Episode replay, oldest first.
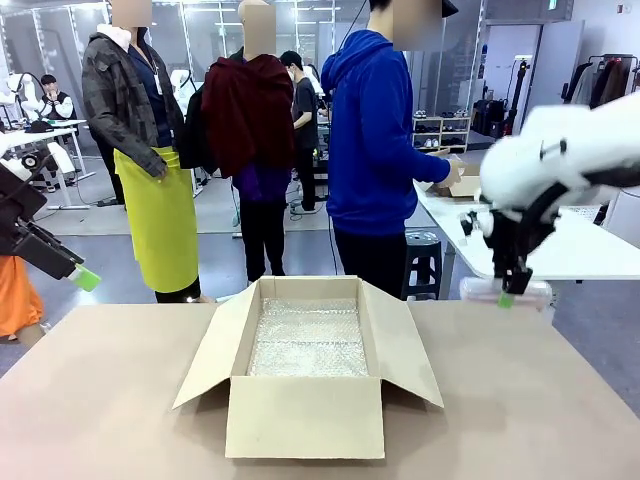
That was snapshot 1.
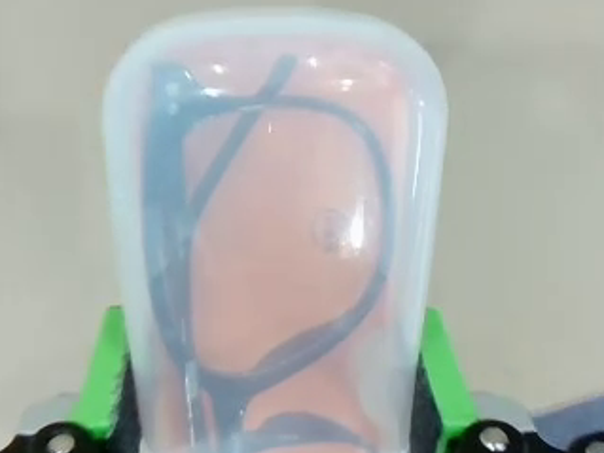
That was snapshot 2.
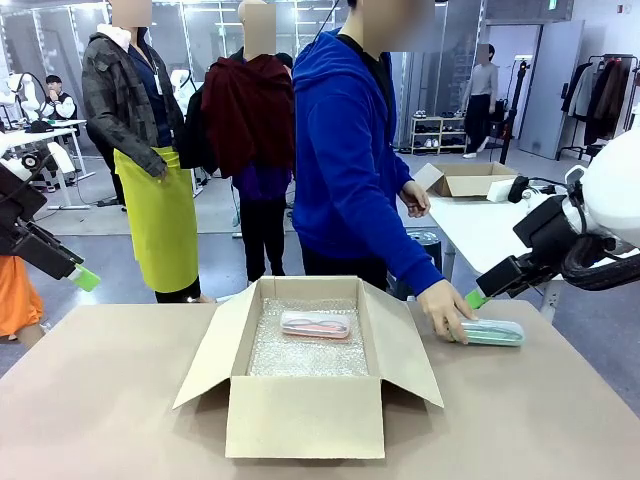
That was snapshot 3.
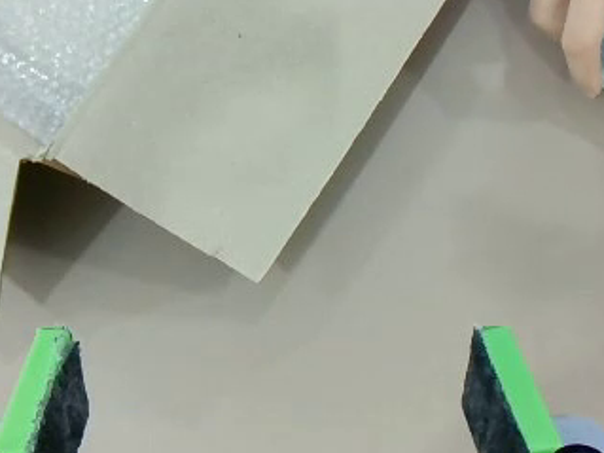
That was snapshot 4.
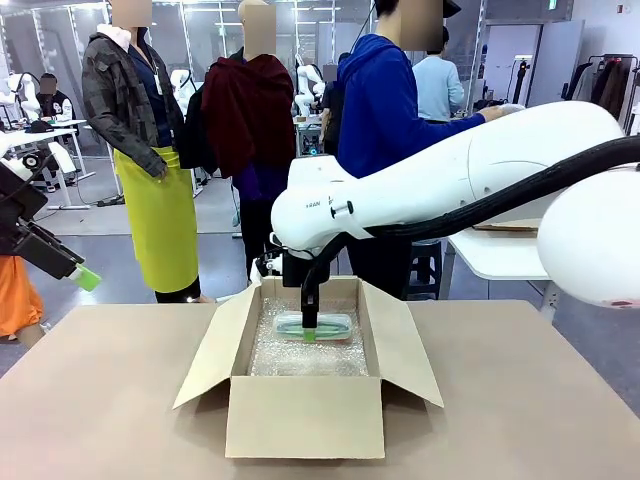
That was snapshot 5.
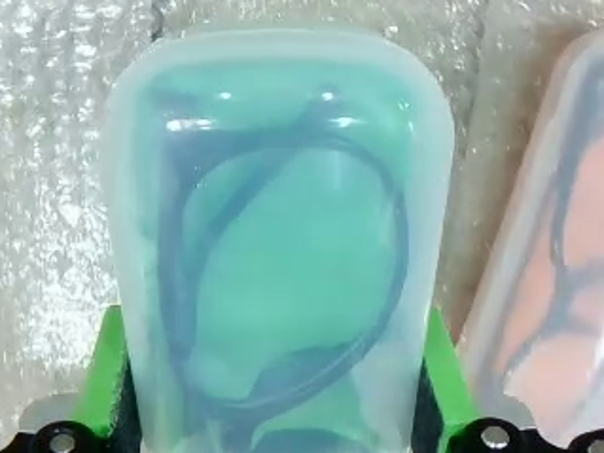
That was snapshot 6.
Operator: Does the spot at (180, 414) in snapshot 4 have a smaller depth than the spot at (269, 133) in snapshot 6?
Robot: no
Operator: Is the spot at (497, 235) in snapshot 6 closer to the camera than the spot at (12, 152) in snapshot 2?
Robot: yes
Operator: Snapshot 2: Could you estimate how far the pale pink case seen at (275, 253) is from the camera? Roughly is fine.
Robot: 12 centimetres
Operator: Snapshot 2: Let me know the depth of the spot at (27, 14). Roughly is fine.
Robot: 26 centimetres
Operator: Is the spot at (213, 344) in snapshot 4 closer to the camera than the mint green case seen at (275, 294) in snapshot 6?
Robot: no
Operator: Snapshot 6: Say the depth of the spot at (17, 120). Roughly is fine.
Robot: 19 centimetres
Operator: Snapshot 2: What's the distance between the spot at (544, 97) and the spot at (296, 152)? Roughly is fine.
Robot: 22 centimetres
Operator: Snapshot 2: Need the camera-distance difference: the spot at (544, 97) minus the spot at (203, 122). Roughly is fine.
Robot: 18 centimetres
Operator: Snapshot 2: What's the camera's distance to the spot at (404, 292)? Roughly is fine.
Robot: 13 centimetres
